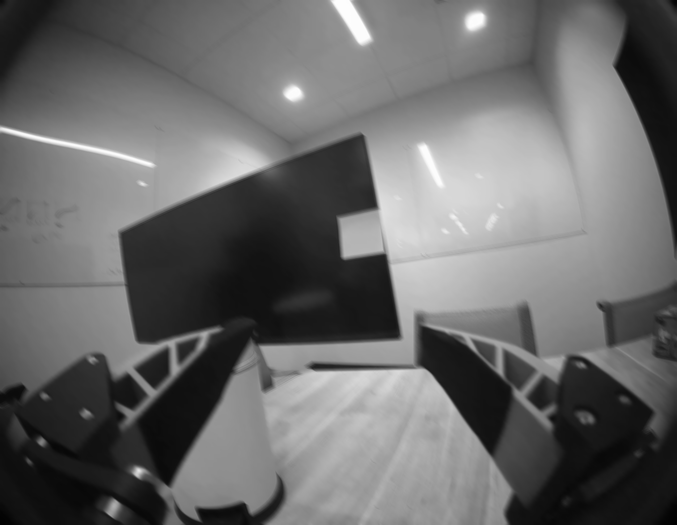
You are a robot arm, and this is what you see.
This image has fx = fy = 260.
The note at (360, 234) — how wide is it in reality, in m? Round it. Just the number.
0.08
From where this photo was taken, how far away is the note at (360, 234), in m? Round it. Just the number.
0.44
